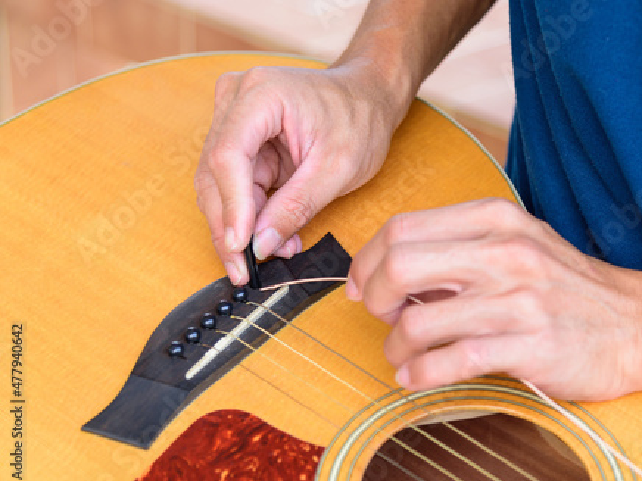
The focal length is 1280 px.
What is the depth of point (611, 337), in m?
0.583
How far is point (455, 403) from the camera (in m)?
0.600
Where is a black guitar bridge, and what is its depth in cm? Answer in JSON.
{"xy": [206, 347], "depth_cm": 62.4}
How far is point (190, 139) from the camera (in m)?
0.734
